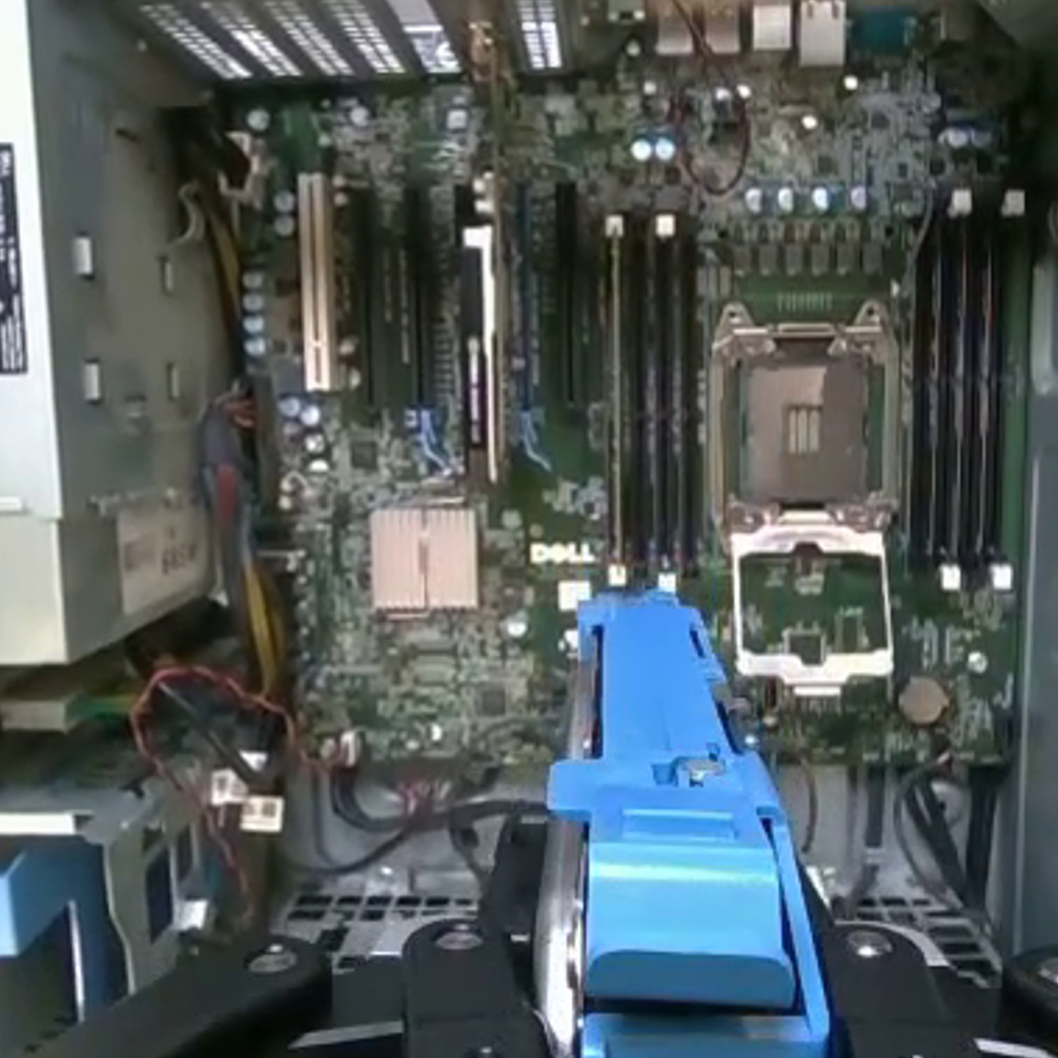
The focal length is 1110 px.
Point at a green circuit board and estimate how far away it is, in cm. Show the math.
Pixel: (448, 554)
Edges: (279, 430), (1023, 401)
Apparent span = √((1023 − 279)² + (430 − 401)²) = 745 px
True span ≈ 30.7 cm
Depth = focal length × true span / apparent span = 1110 × 30.7 / 745 = 45.7 cm
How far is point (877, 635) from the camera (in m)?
0.469
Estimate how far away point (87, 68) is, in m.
0.338
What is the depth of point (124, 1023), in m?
0.099
